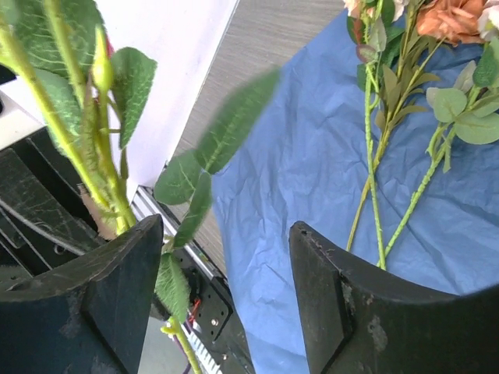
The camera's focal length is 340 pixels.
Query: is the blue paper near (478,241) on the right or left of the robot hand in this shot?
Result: right
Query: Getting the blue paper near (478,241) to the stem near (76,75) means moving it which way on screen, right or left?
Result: left
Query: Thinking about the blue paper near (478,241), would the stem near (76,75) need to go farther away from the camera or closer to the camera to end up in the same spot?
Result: farther
